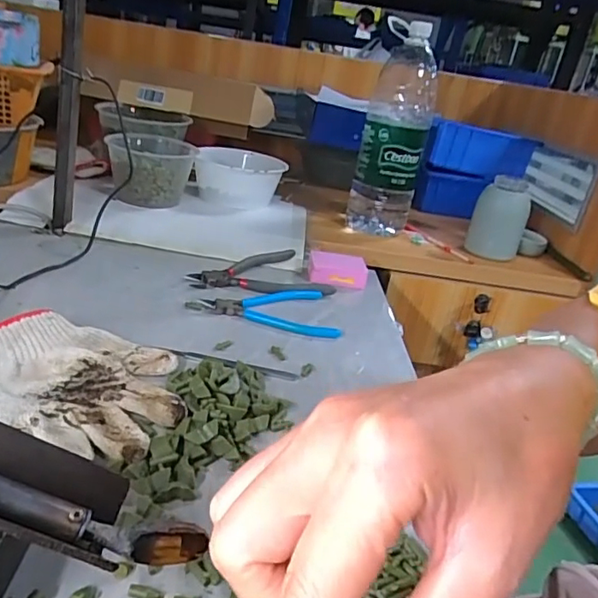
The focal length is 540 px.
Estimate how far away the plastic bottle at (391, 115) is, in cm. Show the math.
Opposite edges: (424, 22), (370, 233)
True span ≈ 34.8 cm
Span in pixels = sqrt((424 - 370)^2 + (233 - 22)^2) = 218 px
Distance from the camera = focal length * true span / span in pixels = 540 * 34.8 / 218 = 86.2 cm
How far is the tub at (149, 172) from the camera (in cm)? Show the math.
Opposite edges: (107, 150), (197, 150)
True span ≈ 14.3 cm
Span in pixels = 197 - 107 = 90 px
Distance from the camera = focal length * true span / span in pixels = 540 * 14.3 / 90 = 85.8 cm
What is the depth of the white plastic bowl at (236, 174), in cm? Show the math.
Opposite edges: (196, 154), (286, 172)
True span ≈ 15.9 cm
Span in pixels = sqrt((286 - 196)^2 + (172 - 154)^2) = 92 px
Distance from the camera = focal length * true span / span in pixels = 540 * 15.9 / 92 = 93.3 cm
